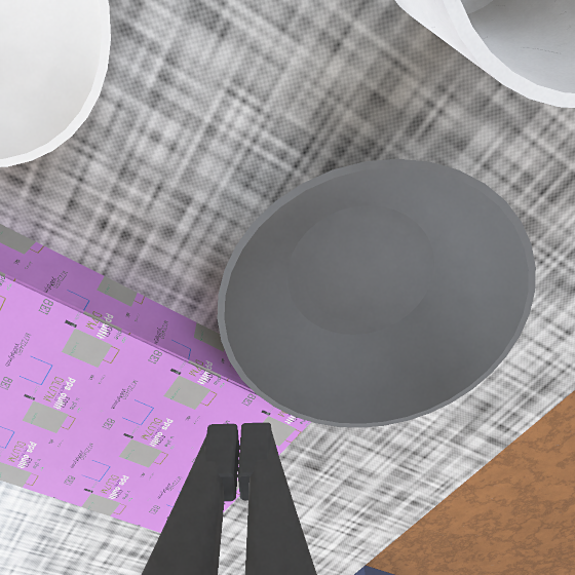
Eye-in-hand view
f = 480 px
How far is the spot at (108, 491) from where the picture was taken?
A: 27.1 cm
B: 14.5 cm
C: 50.8 cm
D: 95.2 cm
A
What is the depth value of the spot at (507, 443)?
A: 17.3 cm
B: 31.6 cm
B
Between the spot at (459, 27) and the book @ (109, 388), what's closest to the camera?
A: the book @ (109, 388)
B: the spot at (459, 27)
B
How far off is the bowl @ (376, 293) from whoever took this picture?
A: 8.0 cm
B: 24.5 cm
C: 4.6 cm
D: 14.0 cm
B
